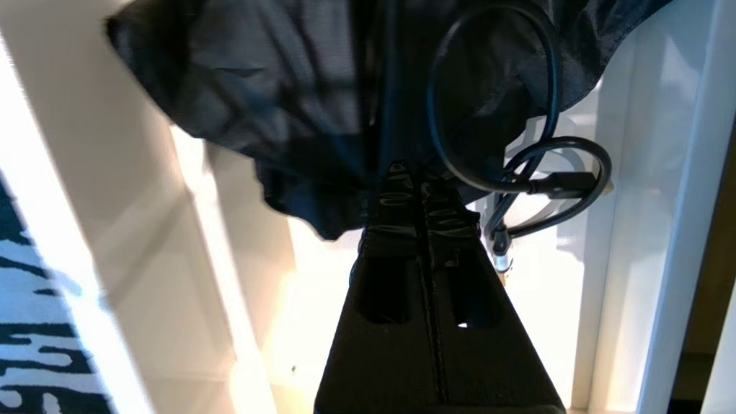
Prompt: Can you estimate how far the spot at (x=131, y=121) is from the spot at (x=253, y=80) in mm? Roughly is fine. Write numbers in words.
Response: Fifty-four millimetres.

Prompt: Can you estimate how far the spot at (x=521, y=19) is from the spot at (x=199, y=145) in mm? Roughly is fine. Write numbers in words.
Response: One hundred thirty-four millimetres.

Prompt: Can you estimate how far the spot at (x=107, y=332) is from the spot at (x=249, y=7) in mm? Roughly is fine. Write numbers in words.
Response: One hundred twenty-one millimetres.

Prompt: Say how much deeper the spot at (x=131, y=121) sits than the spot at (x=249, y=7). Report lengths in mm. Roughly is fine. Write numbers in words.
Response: Twenty-seven millimetres.

